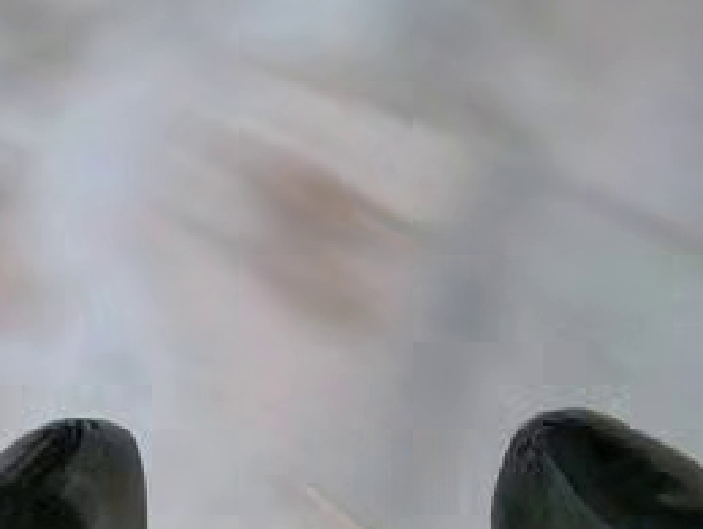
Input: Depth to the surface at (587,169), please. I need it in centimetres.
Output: 93.0
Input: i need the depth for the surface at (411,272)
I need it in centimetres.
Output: 97.4
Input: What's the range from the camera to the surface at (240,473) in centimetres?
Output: 98.4
